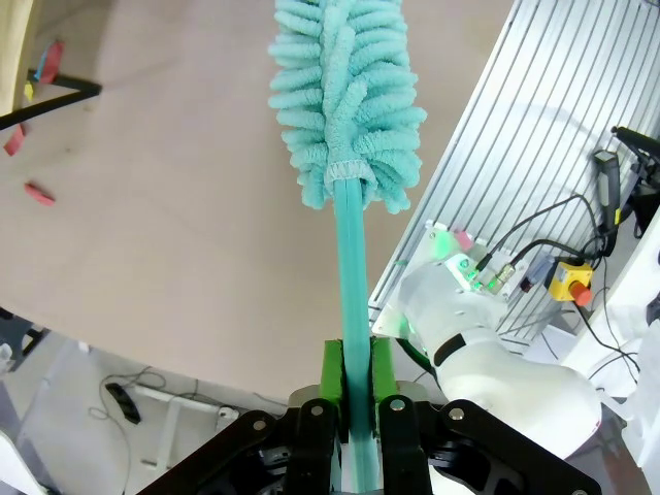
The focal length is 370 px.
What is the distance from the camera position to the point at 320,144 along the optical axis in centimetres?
13.3

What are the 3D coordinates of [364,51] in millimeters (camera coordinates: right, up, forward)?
(11, 75, 125)

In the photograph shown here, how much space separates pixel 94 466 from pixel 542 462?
345.4 centimetres

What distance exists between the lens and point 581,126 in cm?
54.3

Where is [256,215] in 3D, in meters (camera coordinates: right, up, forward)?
(-0.092, 0.046, 0.430)

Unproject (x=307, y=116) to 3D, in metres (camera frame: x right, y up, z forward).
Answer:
(-0.010, 0.051, 0.131)

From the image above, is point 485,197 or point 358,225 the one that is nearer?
point 358,225

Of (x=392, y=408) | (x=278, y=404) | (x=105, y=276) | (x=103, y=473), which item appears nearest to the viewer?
(x=392, y=408)

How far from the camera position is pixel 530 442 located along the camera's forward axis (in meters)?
0.081

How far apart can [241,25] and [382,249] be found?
309 millimetres

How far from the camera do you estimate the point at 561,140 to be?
0.554 m

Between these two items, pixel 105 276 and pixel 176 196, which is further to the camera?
pixel 105 276

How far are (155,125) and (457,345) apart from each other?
471 millimetres

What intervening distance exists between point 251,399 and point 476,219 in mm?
1651

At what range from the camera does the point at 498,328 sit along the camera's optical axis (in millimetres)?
738

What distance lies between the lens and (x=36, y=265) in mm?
428

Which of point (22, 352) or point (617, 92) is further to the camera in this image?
point (22, 352)

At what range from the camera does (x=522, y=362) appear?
42.0cm

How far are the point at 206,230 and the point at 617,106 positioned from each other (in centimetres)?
73.5

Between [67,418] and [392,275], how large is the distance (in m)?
2.614

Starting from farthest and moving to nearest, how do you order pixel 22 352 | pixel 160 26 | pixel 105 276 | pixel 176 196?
pixel 22 352
pixel 105 276
pixel 176 196
pixel 160 26

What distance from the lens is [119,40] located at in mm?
308

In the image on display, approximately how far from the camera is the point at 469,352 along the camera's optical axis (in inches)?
18.49
